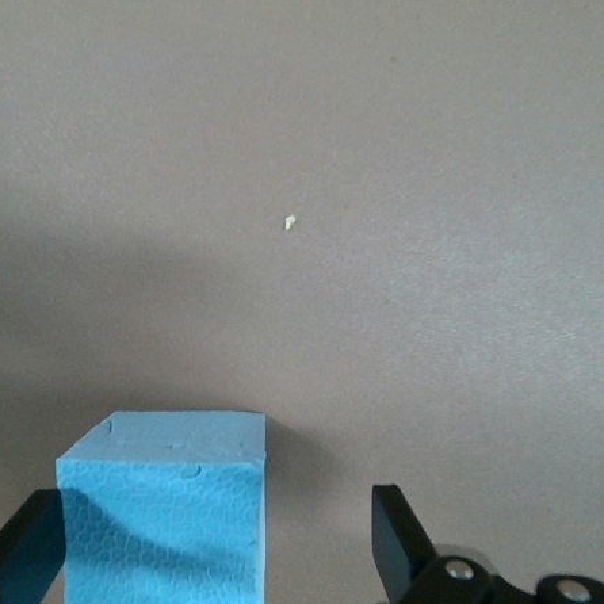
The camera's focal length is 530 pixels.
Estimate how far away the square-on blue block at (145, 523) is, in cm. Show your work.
True size ≈ 5.5 cm
Edges: (65, 523), (263, 523)
Apparent size = 263 - 65 = 198 px
Depth = focal length * true size / apparent size = 530 * 5.5 / 198 = 14.7 cm
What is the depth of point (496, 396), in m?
0.202
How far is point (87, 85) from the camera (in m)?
0.198
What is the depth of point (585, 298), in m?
0.200
